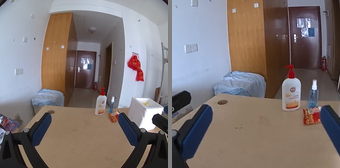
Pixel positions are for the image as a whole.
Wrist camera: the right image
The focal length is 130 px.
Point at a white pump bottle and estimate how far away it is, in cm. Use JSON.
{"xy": [291, 94], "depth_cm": 50.6}
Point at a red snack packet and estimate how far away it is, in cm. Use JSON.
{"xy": [311, 116], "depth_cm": 44.0}
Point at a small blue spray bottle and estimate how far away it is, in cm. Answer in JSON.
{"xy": [313, 96], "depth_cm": 51.6}
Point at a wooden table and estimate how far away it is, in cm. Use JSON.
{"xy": [257, 153], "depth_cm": 31.4}
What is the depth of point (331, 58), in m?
3.045
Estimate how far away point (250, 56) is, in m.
1.855
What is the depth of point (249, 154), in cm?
31.0
